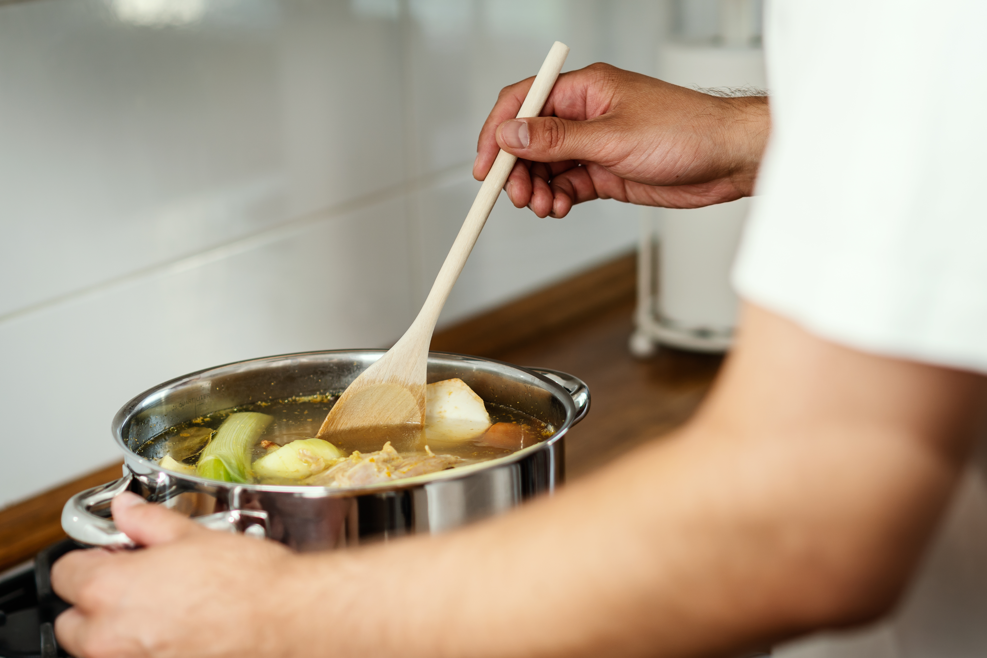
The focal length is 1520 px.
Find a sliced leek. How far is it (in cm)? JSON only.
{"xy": [233, 447], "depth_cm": 88.1}
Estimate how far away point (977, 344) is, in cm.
58.6
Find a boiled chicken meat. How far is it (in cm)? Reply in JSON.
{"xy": [381, 467], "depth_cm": 83.8}
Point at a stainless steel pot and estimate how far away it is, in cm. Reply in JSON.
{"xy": [331, 503], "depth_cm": 74.5}
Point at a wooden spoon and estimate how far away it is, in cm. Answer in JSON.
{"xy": [409, 355], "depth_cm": 93.9}
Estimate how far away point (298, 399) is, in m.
0.947
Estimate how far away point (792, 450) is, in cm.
61.2
